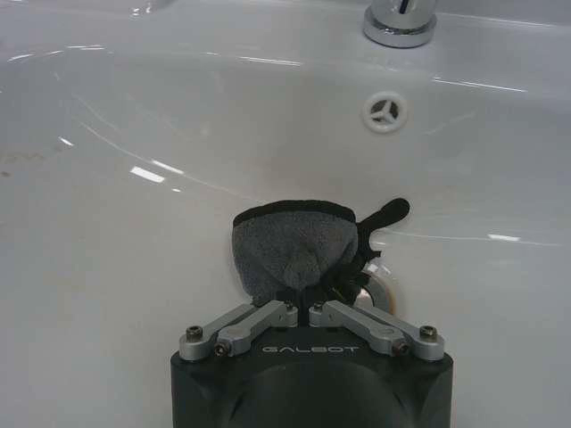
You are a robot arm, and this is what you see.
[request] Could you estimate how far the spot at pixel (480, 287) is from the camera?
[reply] Depth: 24.5 centimetres.
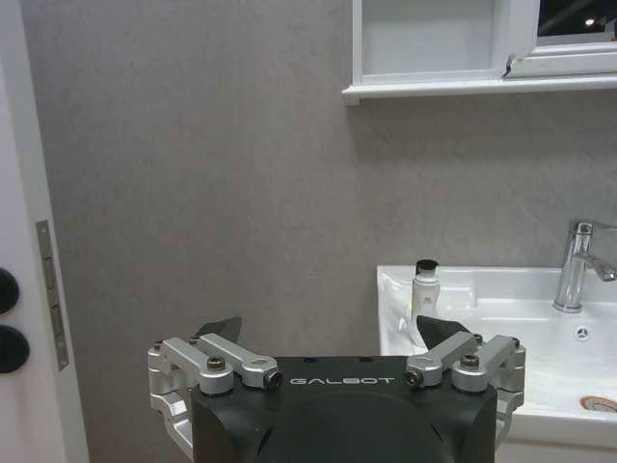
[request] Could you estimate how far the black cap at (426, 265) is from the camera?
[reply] Depth: 62.1 centimetres.
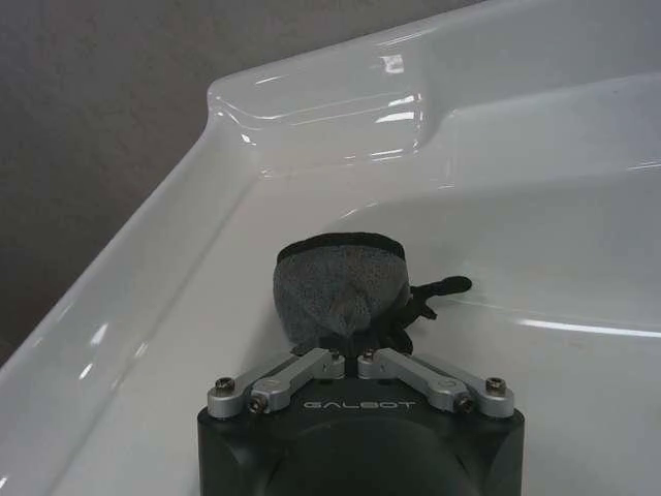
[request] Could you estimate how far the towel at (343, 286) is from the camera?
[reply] Depth: 21.0 centimetres.
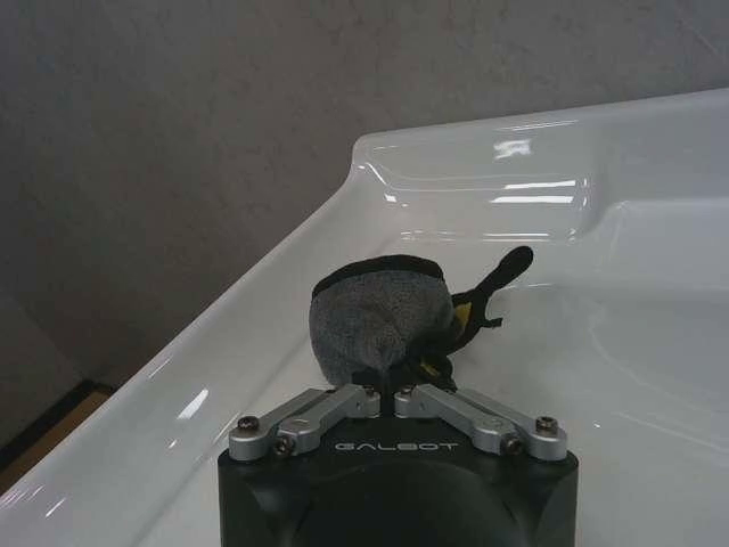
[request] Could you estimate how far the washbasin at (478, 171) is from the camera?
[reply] Depth: 34.5 centimetres.
